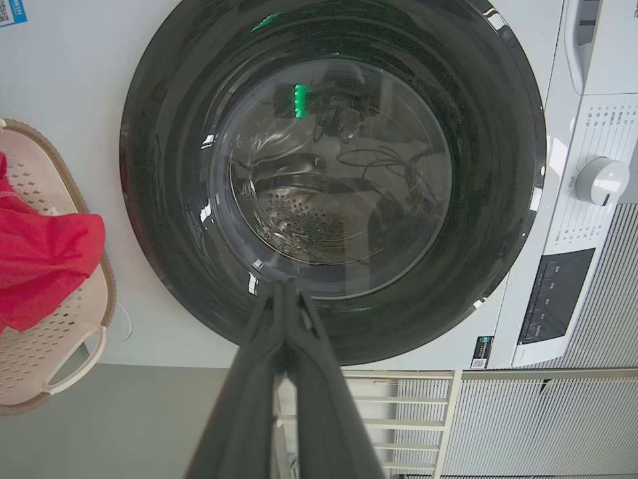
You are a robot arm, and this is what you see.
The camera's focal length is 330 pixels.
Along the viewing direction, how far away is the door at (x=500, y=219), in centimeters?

34.8 centimeters

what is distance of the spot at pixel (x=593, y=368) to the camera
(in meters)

1.111 meters

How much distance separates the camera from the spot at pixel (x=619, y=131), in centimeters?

36.5 centimeters

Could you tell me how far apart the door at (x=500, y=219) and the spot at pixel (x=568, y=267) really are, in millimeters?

184 millimeters

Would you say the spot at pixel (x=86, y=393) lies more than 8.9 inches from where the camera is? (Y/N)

Y

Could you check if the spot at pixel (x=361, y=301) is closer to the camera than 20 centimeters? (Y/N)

N

